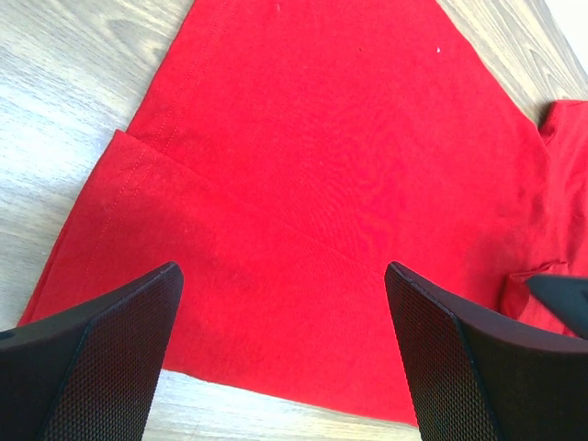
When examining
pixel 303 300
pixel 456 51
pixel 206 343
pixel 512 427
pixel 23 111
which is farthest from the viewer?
pixel 456 51

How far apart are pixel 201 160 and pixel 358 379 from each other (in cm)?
20.5

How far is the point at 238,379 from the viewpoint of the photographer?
0.228 meters

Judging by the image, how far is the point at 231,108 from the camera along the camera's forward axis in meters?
0.217

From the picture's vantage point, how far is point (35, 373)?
6.7 cm

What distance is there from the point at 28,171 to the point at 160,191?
0.196 ft

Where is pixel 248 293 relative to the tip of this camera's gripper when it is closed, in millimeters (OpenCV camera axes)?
(-24, 25, 81)

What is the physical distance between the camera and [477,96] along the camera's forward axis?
0.344 meters

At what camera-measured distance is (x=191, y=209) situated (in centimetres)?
20.7

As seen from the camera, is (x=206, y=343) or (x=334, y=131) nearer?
(x=206, y=343)

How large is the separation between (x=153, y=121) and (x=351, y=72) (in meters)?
0.147

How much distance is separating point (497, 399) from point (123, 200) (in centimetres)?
18.3

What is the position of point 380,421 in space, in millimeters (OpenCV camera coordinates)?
(72, 167, 303)

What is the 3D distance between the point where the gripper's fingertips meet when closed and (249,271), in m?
0.084

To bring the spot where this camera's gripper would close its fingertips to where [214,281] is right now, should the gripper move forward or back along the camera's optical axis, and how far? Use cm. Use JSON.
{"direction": "forward", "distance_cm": 6.8}

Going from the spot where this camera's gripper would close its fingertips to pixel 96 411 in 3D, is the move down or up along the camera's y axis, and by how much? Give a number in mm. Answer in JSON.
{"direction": "down", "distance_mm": 27}

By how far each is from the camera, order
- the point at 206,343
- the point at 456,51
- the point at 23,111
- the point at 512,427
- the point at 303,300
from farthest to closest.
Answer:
1. the point at 456,51
2. the point at 303,300
3. the point at 206,343
4. the point at 23,111
5. the point at 512,427

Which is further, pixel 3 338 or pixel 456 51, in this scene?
pixel 456 51

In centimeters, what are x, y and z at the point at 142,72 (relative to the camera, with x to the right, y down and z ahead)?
(-8.2, -8.2, 19.0)

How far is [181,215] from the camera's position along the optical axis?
0.671ft

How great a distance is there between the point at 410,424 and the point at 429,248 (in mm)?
161

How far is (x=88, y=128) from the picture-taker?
17.9 cm

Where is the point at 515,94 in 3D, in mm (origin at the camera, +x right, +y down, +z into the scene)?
(235, -140, 382)

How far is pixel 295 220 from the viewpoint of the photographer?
24.5cm

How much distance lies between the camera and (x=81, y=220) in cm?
17.8

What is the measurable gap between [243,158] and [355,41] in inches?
4.98

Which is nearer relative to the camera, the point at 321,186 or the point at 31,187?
the point at 31,187
